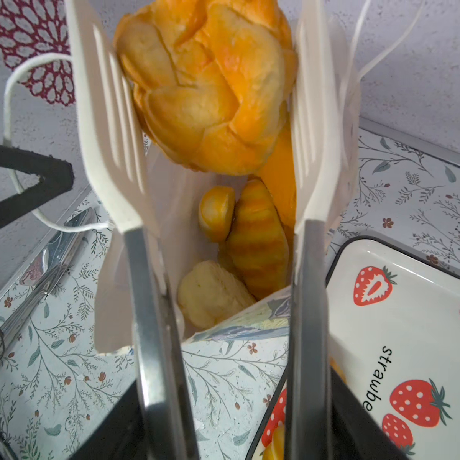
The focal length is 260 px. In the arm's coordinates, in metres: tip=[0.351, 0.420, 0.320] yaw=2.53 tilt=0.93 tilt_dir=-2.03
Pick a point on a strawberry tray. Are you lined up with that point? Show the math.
Strawberry tray: pixel (449, 360)
Spot straight below the gripper: (278, 359)
Offset right in the image ≈ 0.213 m
Offset up in the image ≈ -0.001 m
Image right, in the arm's axes = (cos(yaw), sin(yaw)) = (cos(2.53), sin(2.53)) = (-0.819, 0.574)
Image up, in the arm's axes = (-sin(yaw), cos(yaw)) = (-0.574, -0.819)
Move = offset right * image right + offset up * image up = 0.213 * (-0.819, 0.574) + (-0.001) * (-0.574, -0.819) = (-0.174, 0.123) m
New position = tip + move = (0.351, 0.420) + (-0.174, 0.123) = (0.177, 0.543) m
Distance to move = sqrt((-0.174)^2 + 0.123^2) = 0.213 m
Lined up (within 0.02 m)? 0.213 >= 0.02, so no
